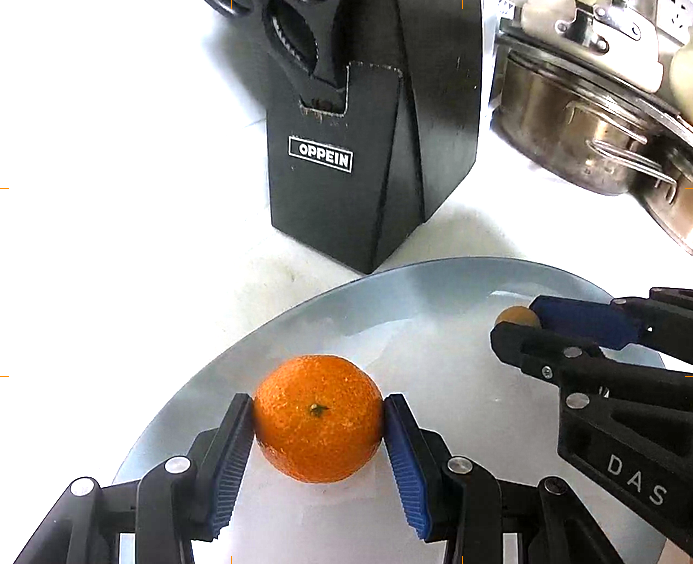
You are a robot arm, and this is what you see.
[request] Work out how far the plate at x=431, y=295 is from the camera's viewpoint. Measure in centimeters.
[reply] 17.0 cm
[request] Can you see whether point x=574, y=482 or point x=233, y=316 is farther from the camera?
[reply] point x=233, y=316
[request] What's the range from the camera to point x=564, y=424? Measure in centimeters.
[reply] 6.9 cm
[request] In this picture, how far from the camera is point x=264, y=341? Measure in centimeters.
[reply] 14.5 cm
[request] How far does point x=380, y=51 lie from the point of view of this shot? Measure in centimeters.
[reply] 11.2 cm
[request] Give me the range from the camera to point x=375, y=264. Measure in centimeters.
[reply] 19.7 cm
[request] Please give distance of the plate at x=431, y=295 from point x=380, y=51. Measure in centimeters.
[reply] 11.9 cm
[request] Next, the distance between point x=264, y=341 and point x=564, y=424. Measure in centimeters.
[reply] 12.2 cm
